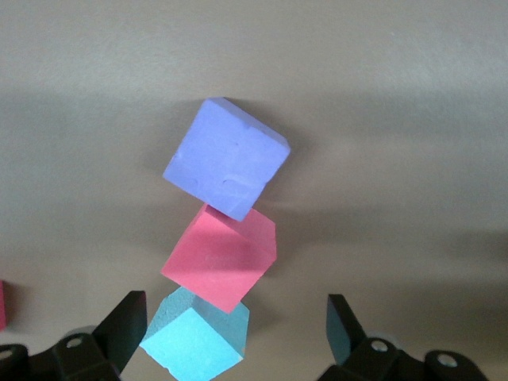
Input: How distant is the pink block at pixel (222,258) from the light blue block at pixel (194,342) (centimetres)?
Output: My estimate is 7.9 cm.
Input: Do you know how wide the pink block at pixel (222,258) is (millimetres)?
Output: Approximately 62 mm.
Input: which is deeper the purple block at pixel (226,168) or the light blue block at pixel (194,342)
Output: It would be the light blue block.
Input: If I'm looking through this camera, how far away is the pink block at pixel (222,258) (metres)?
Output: I'd say 0.212 m.
